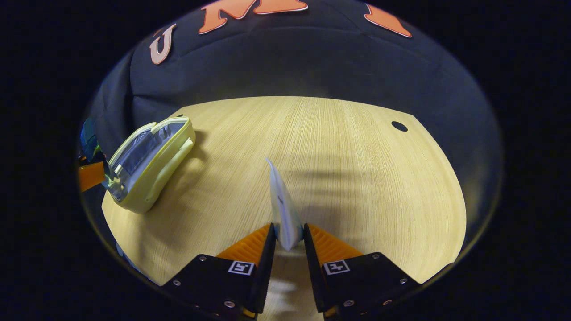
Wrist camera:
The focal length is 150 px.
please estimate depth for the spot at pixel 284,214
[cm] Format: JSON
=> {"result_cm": 11.7}
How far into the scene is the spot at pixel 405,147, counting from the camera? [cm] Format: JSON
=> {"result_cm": 25.8}
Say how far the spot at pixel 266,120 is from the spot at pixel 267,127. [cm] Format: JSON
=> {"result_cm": 4.0}
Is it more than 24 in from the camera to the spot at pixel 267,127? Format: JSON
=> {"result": false}
